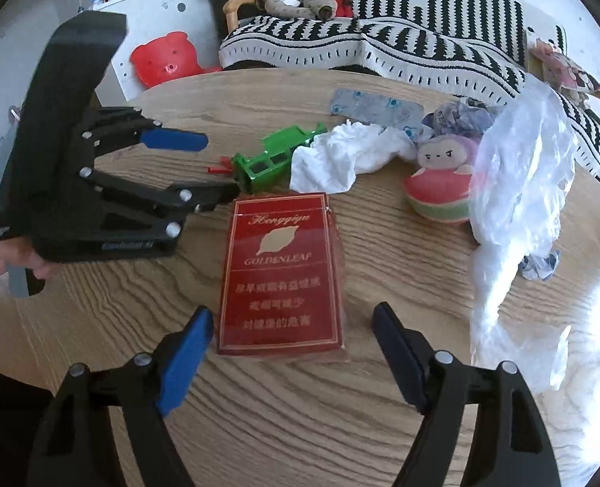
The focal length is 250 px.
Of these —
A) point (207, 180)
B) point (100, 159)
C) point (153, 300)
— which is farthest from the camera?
point (100, 159)

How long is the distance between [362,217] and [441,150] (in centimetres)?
7.2

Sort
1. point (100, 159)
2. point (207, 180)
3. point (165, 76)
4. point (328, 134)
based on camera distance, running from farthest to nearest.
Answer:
point (165, 76) > point (100, 159) > point (207, 180) > point (328, 134)

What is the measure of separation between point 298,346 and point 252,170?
0.113m

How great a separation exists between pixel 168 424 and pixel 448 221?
19.6 cm

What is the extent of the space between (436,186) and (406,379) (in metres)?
0.109

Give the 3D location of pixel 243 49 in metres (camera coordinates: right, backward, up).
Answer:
(-0.223, -0.780, 0.794)

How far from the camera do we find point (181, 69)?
0.903m

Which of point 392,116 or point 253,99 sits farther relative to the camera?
point 253,99

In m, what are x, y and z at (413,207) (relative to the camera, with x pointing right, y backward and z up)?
(0.075, -0.152, 0.024)

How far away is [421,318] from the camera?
11.9 centimetres

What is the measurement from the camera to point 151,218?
10.7 centimetres

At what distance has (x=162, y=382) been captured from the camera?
6.1 centimetres

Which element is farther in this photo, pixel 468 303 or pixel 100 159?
pixel 100 159

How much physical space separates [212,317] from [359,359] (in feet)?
0.240

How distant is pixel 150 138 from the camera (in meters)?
0.152

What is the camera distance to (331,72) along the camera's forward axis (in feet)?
1.118

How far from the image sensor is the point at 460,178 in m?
0.119

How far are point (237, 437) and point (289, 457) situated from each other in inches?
1.05

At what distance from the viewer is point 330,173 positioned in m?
0.154

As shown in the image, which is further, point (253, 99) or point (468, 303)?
point (253, 99)

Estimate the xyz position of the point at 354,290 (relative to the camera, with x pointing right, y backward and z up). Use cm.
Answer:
(3.0, -13.2, -2.6)

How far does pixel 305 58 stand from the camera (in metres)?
0.723
